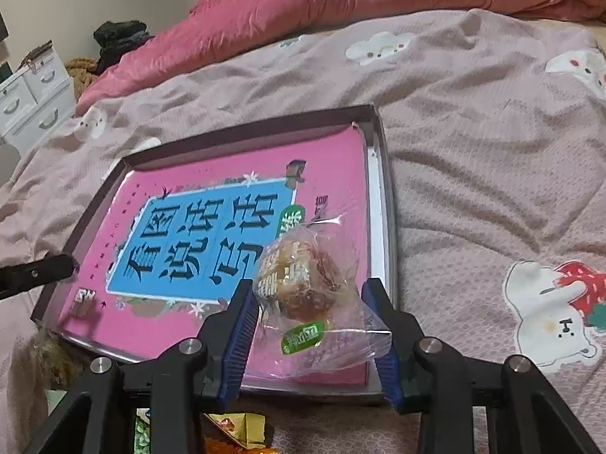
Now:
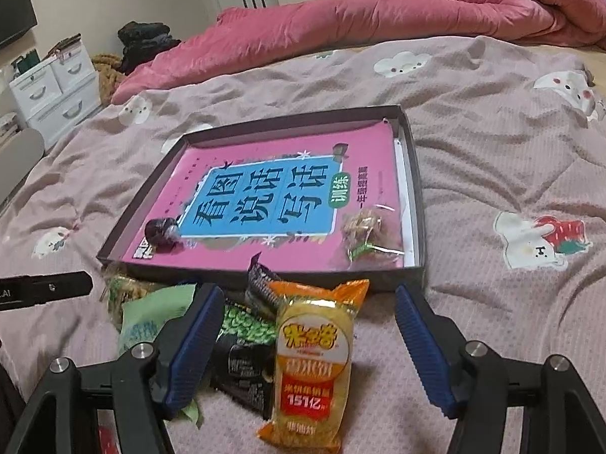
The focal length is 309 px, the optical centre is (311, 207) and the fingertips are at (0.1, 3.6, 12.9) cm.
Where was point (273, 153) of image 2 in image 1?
[216, 177]
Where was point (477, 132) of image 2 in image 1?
[479, 139]
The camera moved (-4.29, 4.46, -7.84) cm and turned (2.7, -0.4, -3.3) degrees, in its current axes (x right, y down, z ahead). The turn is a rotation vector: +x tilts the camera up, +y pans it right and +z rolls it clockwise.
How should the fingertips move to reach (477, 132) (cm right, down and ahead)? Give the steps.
Same point in image 1: (479, 139)
Lens distortion: too large to triangulate
Depth by eye: about 28.5 cm
Right of the camera: about 17.4 cm
Down from the camera: about -7.9 cm
From the fingertips = (right, down, depth) - fingertips = (17.4, -7.9, 28.5) - (0.1, 3.6, 12.9) = (17.3, -11.5, 15.6) cm
Between the fingers? no
